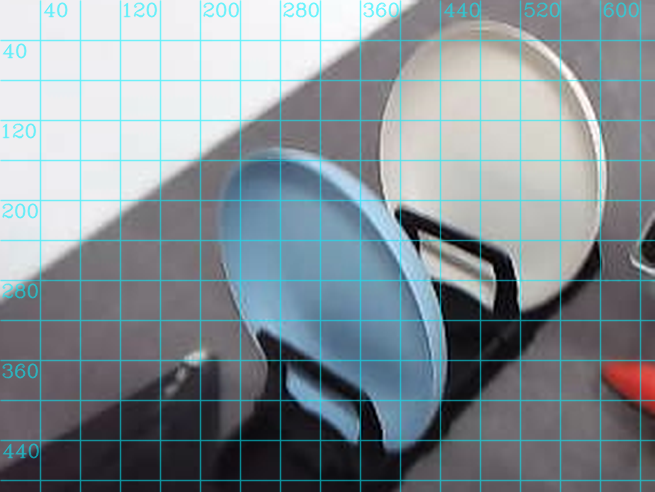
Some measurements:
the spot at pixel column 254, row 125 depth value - 101.9 cm
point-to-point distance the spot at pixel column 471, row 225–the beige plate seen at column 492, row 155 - 5.2 cm
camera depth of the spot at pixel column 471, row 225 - 74.7 cm
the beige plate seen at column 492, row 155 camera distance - 73.5 cm
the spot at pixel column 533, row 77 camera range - 69.0 cm
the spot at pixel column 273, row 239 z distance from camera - 70.4 cm
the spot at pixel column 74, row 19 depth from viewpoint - 88.5 cm
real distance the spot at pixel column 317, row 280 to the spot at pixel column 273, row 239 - 4.0 cm
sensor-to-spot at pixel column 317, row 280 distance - 69.7 cm
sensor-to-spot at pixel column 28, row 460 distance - 10.8 cm
